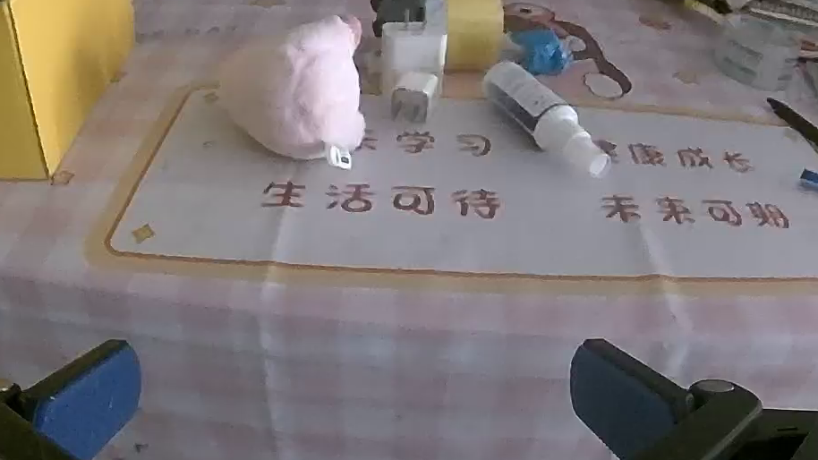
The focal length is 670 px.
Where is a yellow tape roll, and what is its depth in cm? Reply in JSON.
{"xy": [467, 12], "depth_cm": 46.1}
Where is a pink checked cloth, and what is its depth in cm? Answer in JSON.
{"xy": [378, 308], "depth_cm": 30.6}
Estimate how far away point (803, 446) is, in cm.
6.3
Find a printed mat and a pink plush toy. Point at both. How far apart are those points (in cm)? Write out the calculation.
Printed mat: at (467, 209), depth ~ 36.7 cm
Pink plush toy: at (302, 97), depth ~ 36.2 cm
Offset across the image ~ 11.0 cm
Depth offset = 36.7 - 36.2 = 0.5 cm
Total distance = sqrt(offset across the image**2 + depth offset**2) = sqrt(11.0**2 + 0.5**2) = 11.0 cm
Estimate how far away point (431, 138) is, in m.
0.427
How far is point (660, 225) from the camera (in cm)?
35.7
